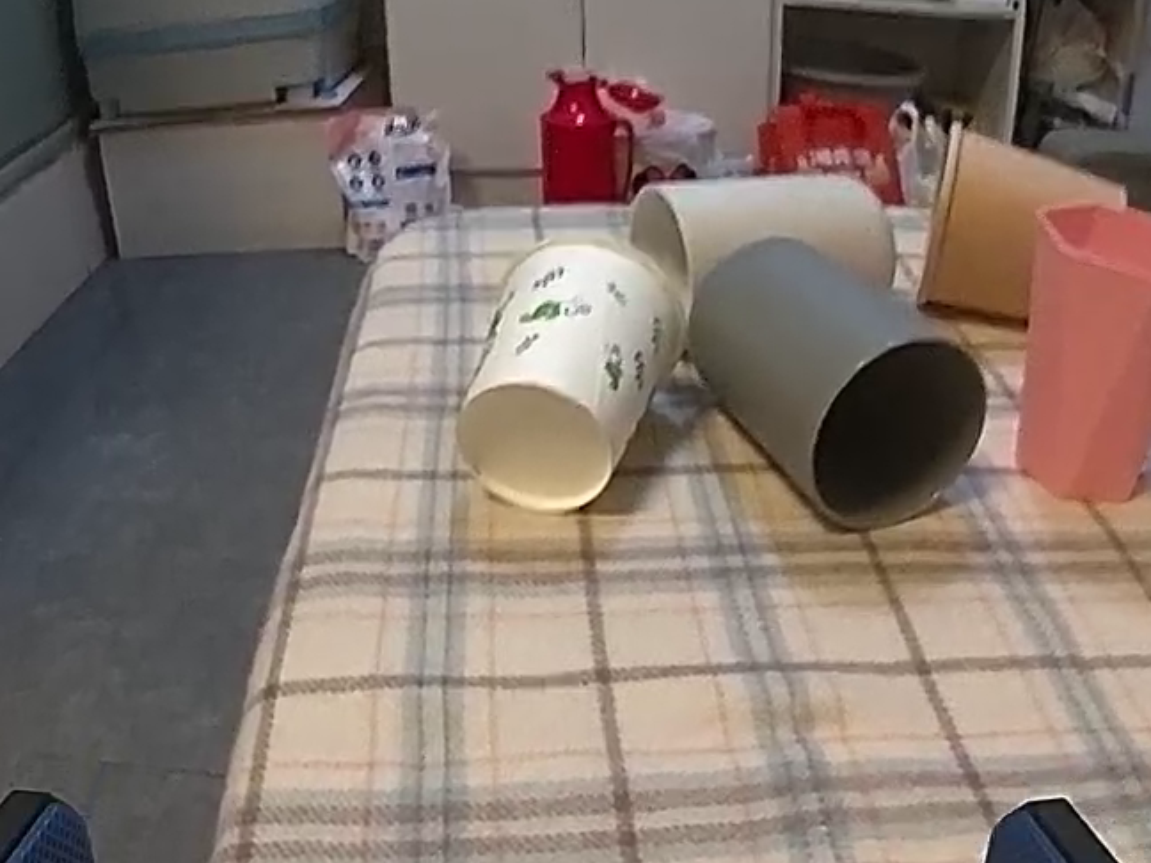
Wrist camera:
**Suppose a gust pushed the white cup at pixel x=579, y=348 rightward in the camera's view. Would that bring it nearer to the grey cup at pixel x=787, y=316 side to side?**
yes

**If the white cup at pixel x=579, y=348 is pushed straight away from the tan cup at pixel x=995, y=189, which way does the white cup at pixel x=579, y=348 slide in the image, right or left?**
left

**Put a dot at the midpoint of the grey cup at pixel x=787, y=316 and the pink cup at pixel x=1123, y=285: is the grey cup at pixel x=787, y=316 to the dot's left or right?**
left

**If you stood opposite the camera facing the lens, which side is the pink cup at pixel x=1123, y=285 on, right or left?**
left

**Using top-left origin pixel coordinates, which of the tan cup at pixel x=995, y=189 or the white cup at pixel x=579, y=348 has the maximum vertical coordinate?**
the white cup

